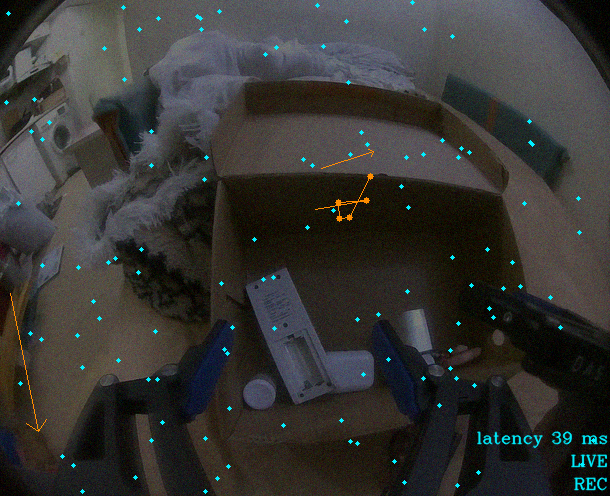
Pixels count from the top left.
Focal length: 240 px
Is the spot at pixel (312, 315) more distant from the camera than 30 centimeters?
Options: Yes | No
No
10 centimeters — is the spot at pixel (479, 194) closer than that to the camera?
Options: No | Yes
No
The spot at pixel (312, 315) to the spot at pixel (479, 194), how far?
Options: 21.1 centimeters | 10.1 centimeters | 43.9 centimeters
21.1 centimeters
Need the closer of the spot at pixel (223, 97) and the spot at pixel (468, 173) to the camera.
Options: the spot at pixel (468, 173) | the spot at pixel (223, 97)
the spot at pixel (468, 173)
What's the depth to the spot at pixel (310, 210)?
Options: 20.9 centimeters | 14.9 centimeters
20.9 centimeters
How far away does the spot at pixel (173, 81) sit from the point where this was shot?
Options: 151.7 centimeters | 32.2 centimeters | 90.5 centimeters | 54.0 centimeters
32.2 centimeters
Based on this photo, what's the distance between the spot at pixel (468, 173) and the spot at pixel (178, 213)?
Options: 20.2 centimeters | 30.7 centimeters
30.7 centimeters
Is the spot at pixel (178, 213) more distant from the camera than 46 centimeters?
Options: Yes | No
No
